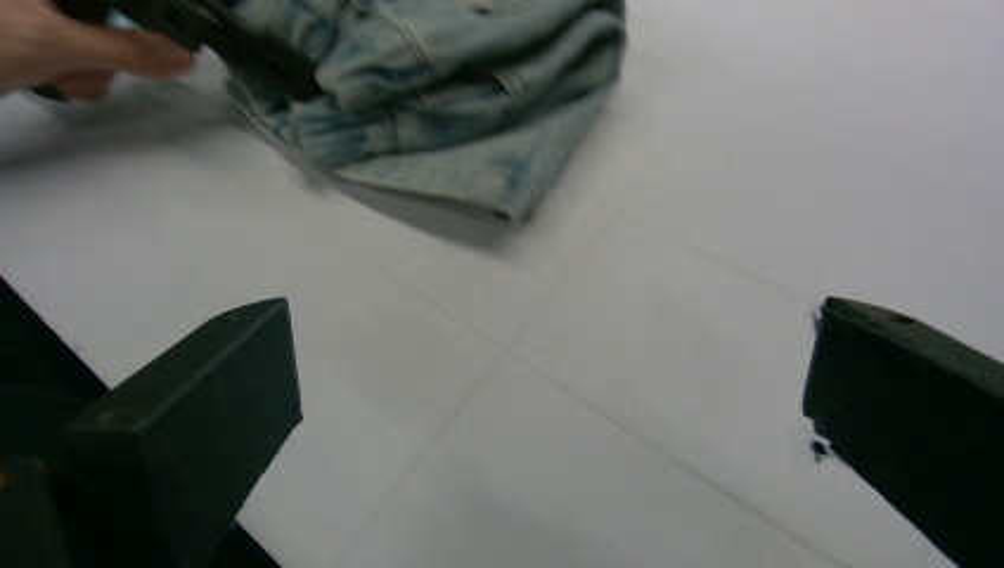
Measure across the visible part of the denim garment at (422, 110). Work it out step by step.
Physical size ≈ 19.8 cm
Edges: (242, 110), (600, 110)
Size in the image = 600 − 242 = 358 px
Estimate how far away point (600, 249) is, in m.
0.240
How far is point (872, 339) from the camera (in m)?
0.078
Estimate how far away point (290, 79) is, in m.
0.251
